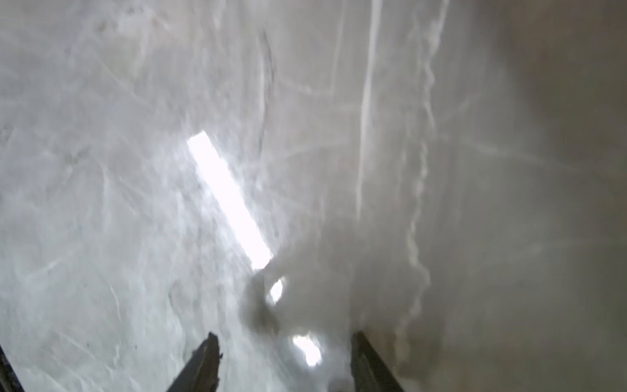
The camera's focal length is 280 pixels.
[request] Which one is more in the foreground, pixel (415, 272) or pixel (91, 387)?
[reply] pixel (415, 272)
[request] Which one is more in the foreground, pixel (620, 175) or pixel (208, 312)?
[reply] pixel (620, 175)
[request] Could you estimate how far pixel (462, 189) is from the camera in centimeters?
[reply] 8.8
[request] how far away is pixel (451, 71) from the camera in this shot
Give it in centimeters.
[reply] 8.3
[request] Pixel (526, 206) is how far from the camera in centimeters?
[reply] 8.6
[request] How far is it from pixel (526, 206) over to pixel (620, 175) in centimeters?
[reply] 2.1
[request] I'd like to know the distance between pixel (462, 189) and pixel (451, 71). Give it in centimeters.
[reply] 3.1
